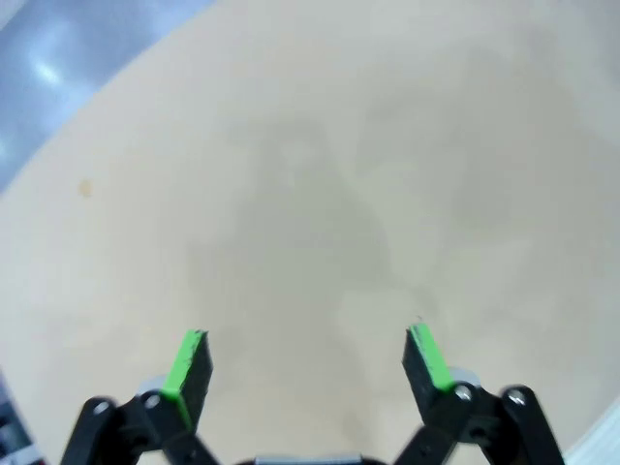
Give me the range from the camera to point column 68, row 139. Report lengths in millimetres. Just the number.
320
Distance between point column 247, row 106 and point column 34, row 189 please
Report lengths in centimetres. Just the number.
27.2
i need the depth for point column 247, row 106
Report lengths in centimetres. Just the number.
29.9
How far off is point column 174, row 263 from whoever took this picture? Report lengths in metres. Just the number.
0.288
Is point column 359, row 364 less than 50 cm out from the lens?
yep
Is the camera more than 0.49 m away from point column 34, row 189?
nope
